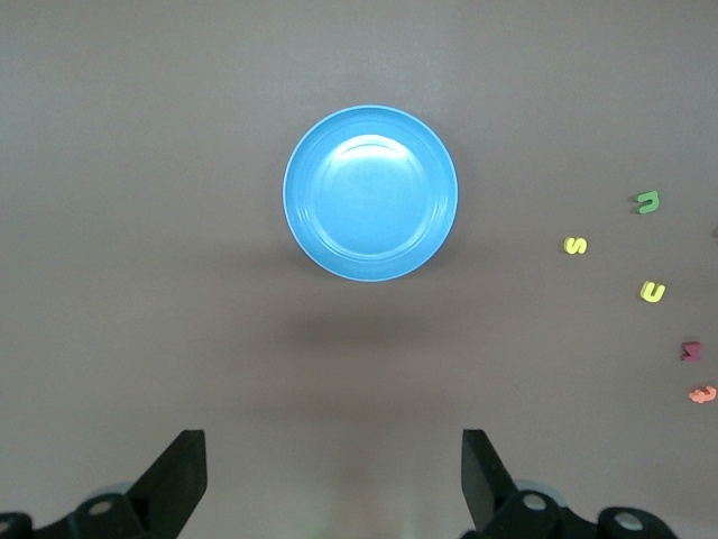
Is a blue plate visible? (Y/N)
Y

